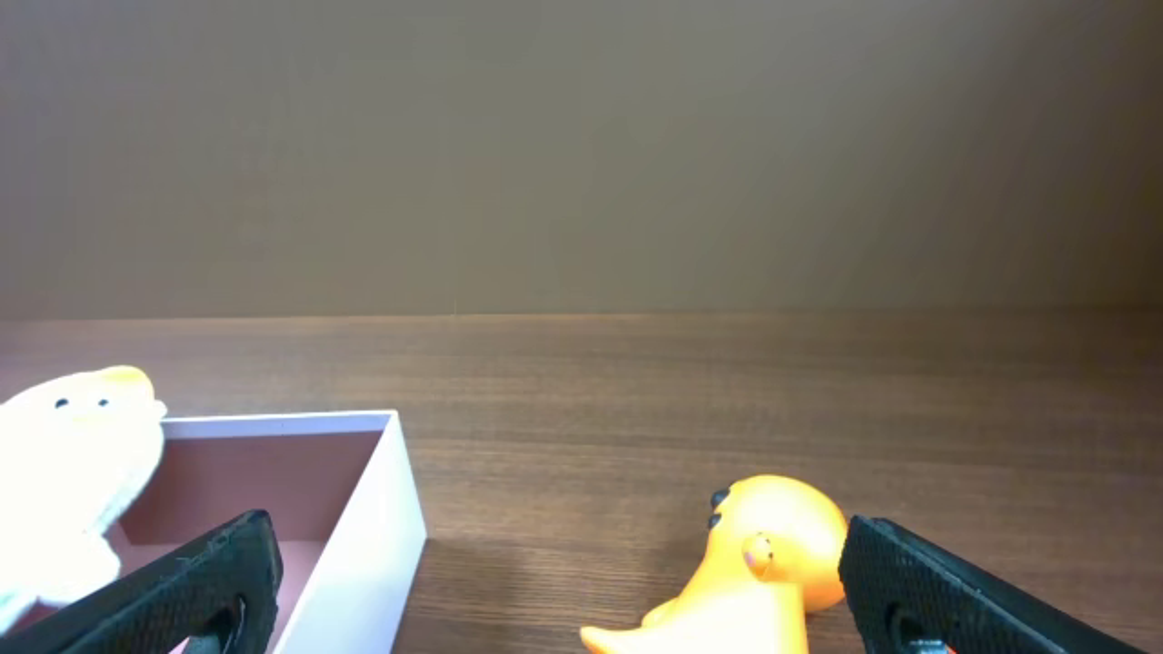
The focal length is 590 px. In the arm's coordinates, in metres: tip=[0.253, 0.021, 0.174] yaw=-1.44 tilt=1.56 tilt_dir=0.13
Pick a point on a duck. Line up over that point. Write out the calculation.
Duck: at (765, 580)
Spot straight below the gripper: below the picture
Error right in the picture ≈ 0.070 m
Error up in the picture ≈ 0.100 m
Picture right, in the arm's axes = (cos(yaw), sin(yaw)) = (cos(-1.44), sin(-1.44)) = (0.130, -0.991)
Picture up, in the arm's axes = (-sin(yaw), cos(yaw)) = (0.991, 0.130)
Move = error right * picture right + error up * picture up = 0.070 * (0.130, -0.991) + 0.100 * (0.991, 0.130) = (0.108, -0.056) m
Target = tip + move = (0.253, 0.021) + (0.108, -0.056) = (0.361, -0.035) m
Distance to move = sqrt(0.108^2 + (-0.056)^2) = 0.122 m
Lined up before moving (within 0.02 m)? 0.122 >= 0.02, so no
